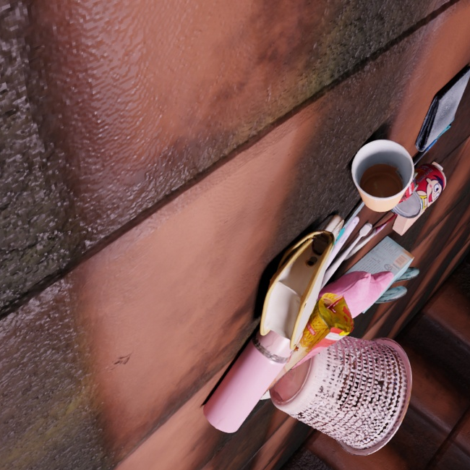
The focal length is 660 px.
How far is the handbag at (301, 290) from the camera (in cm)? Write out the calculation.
Edges: (337, 214), (290, 349)
True span across the view ≈ 20.0 cm
Span in the image = √((337 - 290)² + (349 - 214)²) = 143 px
Distance from the camera = focal length × true span / span in the image = 660 × 20.0 / 143 = 92.3 cm
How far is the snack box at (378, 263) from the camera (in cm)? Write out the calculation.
Edges: (413, 256), (377, 300)
True span across the view ≈ 11.4 cm
Span in the image = √((413 - 377)² + (300 - 256)²) = 57 px
Distance from the camera = focal length × true span / span in the image = 660 × 11.4 / 57 = 132.0 cm
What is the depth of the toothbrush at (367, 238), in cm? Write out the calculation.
Edges: (344, 259), (394, 213)
True span across the view ≈ 12.3 cm
Span in the image = √((394 - 344)² + (259 - 213)²) = 68 px
Distance from the camera = focal length × true span / span in the image = 660 × 12.3 / 68 = 119.4 cm
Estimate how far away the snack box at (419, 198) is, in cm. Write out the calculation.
Edges: (438, 163), (394, 232)
True span across the view ≈ 16.1 cm
Span in the image = √((438 - 394)² + (232 - 163)²) = 82 px
Distance from the camera = focal length × true span / span in the image = 660 × 16.1 / 82 = 129.6 cm
